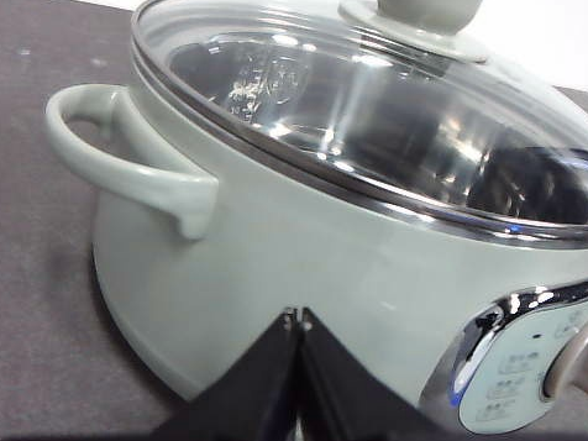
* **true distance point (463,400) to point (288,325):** 11.8 centimetres
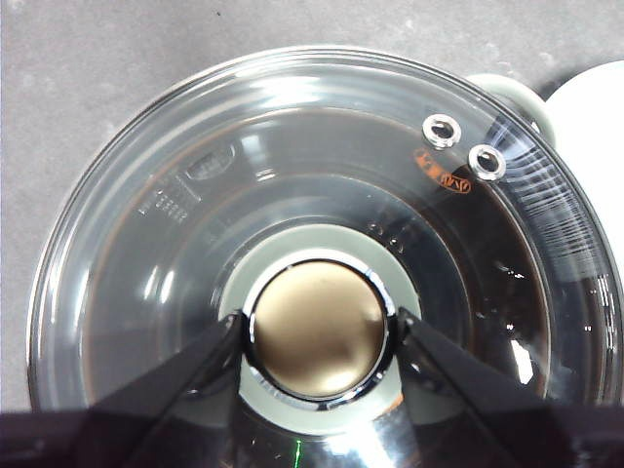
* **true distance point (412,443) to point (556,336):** 7.6 centimetres
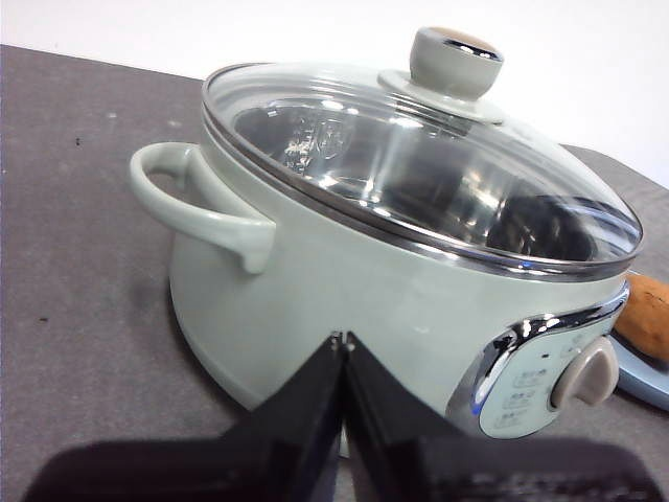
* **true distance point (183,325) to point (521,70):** 86.5 centimetres
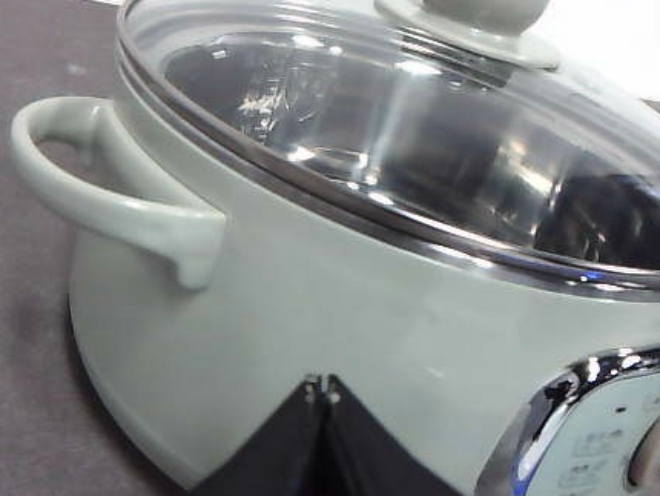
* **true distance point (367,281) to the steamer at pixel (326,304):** 1.4 centimetres
